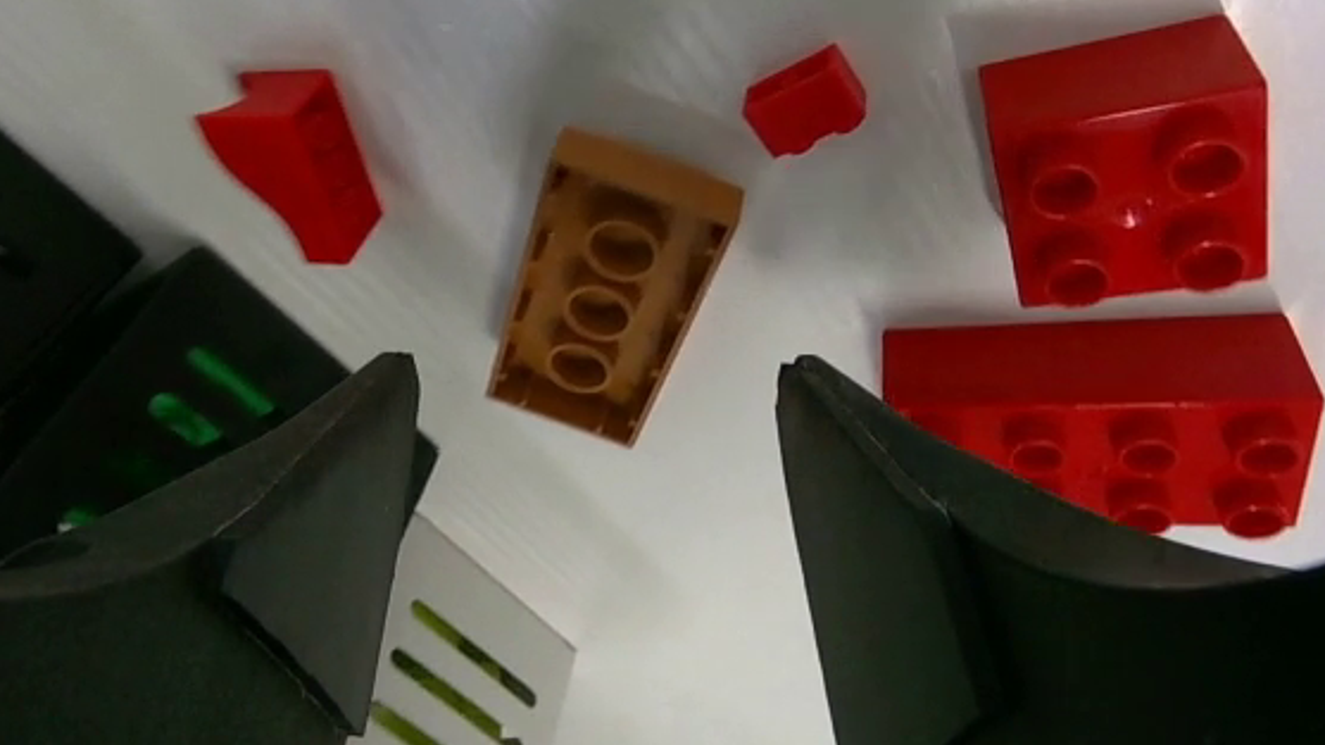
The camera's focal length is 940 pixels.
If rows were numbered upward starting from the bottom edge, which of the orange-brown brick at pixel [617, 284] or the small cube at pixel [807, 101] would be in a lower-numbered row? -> the orange-brown brick
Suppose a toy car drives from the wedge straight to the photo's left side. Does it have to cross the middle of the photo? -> no
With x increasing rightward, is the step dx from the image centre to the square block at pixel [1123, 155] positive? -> yes
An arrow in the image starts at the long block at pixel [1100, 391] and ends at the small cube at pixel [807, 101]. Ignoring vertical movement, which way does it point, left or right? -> left
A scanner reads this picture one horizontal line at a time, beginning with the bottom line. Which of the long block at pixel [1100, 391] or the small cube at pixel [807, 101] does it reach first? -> the long block
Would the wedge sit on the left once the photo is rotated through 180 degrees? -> no
